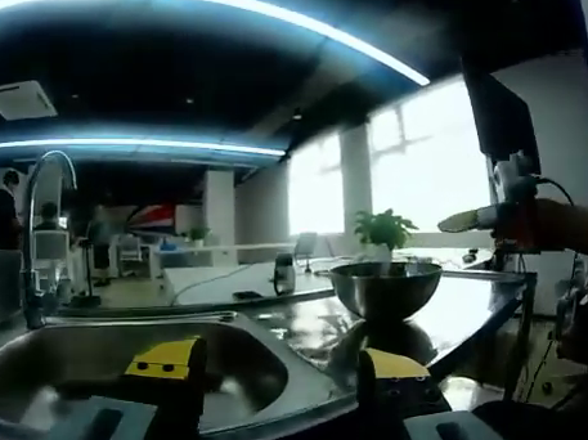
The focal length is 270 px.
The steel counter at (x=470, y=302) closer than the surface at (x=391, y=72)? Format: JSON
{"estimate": true}
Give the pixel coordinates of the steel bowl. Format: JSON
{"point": [386, 287]}
